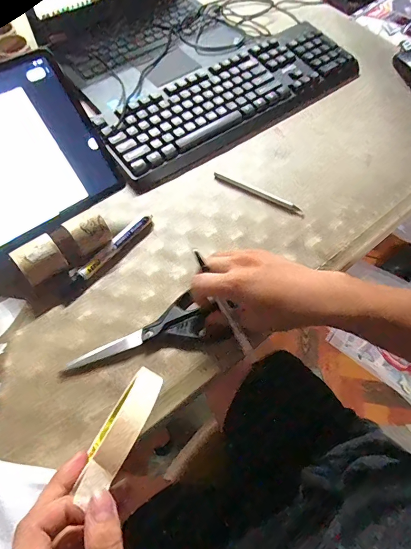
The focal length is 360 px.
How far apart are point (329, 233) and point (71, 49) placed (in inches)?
20.19

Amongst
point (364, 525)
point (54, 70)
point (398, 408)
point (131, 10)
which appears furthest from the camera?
point (398, 408)

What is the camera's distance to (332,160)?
51.9 cm

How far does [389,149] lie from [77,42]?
0.53m

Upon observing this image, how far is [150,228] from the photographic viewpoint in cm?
45.0

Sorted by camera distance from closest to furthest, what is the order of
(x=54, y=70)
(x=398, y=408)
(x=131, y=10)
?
(x=54, y=70)
(x=131, y=10)
(x=398, y=408)

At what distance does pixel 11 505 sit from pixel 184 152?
430 mm

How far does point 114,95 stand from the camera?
55.5 cm

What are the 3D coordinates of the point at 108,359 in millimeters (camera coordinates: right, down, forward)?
(-98, 86, 361)

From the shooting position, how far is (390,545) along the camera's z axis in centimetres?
29.6

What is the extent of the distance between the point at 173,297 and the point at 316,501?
0.27m

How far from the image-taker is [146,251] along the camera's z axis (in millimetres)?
432

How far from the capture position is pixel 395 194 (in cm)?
49.3

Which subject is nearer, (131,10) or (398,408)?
(131,10)

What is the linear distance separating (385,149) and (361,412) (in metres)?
0.87

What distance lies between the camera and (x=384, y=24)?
2.698 feet

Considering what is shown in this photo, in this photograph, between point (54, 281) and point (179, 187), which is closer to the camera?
point (54, 281)

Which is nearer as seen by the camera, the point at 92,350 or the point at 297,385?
the point at 92,350

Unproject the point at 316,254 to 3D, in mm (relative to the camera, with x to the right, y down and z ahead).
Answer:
(136, -25, 440)

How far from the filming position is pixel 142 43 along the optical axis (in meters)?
0.63

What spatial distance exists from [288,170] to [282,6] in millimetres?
402

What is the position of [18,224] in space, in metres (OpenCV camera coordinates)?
(-0.203, -0.054, 0.388)

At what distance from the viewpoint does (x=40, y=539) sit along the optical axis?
188 millimetres
